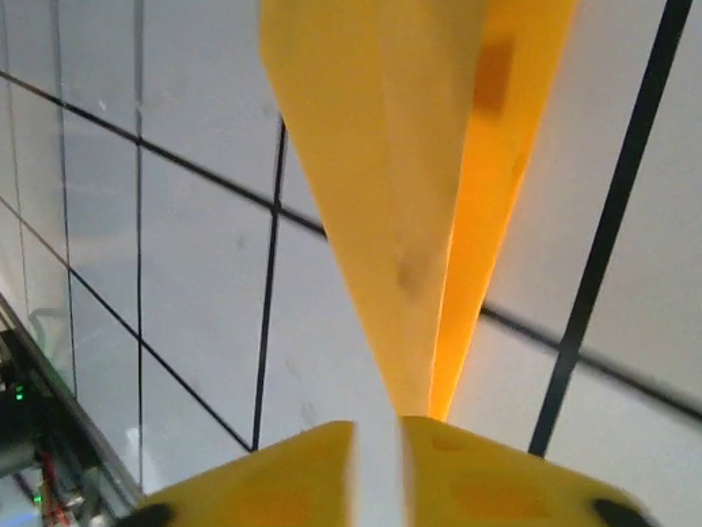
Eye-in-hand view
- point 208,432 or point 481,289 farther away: Point 208,432.
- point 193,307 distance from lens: 22.5 centimetres.
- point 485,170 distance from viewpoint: 11.6 centimetres.
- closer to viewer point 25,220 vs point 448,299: Point 448,299.
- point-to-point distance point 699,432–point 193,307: 18.3 centimetres.
